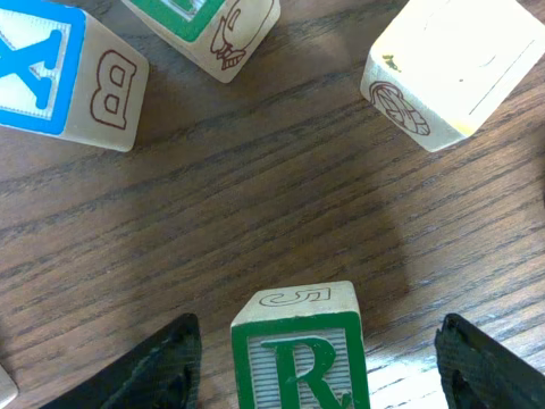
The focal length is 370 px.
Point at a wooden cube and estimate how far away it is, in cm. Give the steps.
Position in the image: (299, 358)
Edges: (234, 356), (362, 344)
Size in pixels = √((362 - 234)² + (356 - 344)²) = 129 px
Actual size ≈ 2.9 cm
Depth = focal length · actual size / size in pixels = 370 · 2.9 / 129 = 8.3 cm
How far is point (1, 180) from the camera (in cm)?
11.6
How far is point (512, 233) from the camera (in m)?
0.11
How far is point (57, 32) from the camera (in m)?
0.08
